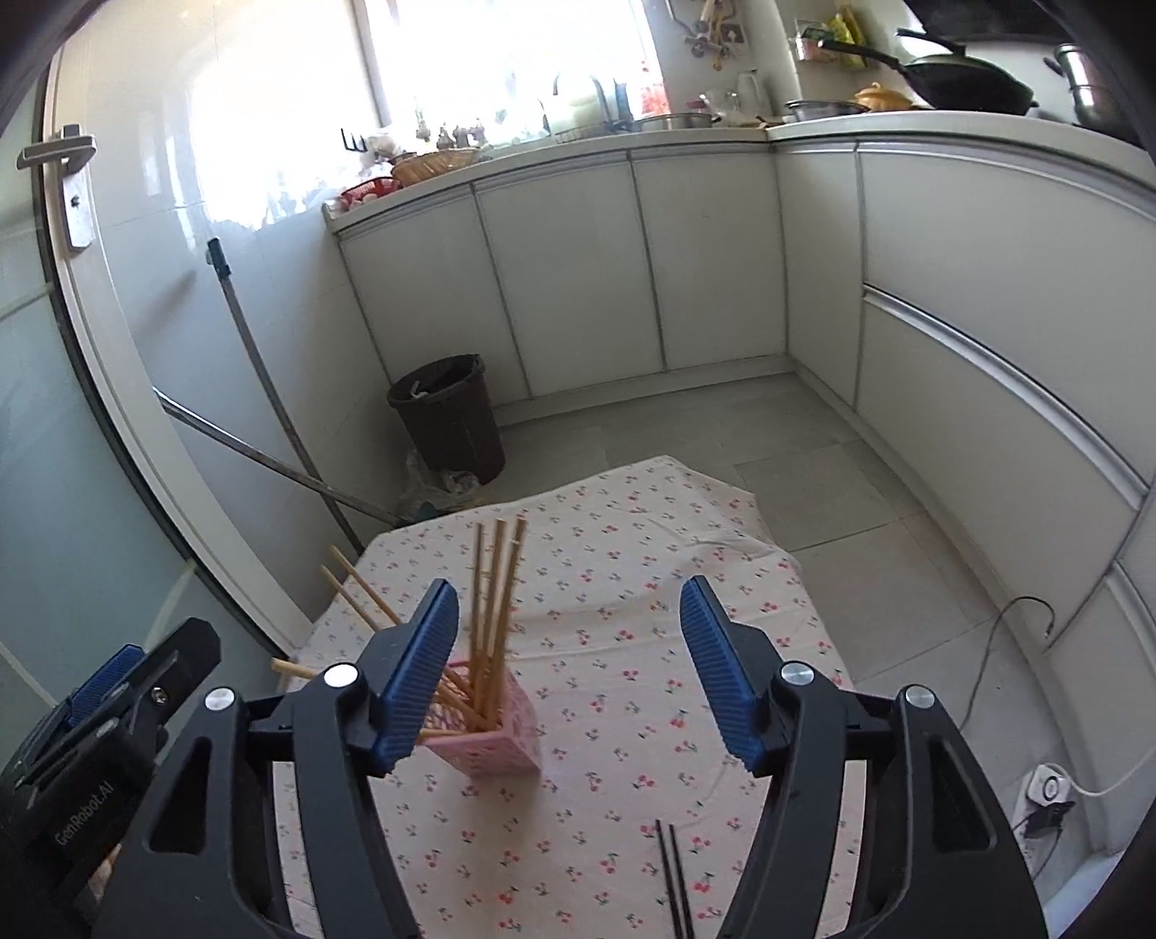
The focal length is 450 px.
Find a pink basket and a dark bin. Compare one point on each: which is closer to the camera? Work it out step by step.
Pink basket: at (503, 751), depth ≈ 29.0 cm
Dark bin: at (443, 399), depth ≈ 97.2 cm
Compare the depths: 29.0 < 97.2
Closer to the camera: pink basket
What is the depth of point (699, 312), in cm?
114.8
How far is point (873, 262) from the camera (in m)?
0.665
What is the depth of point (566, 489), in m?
0.620
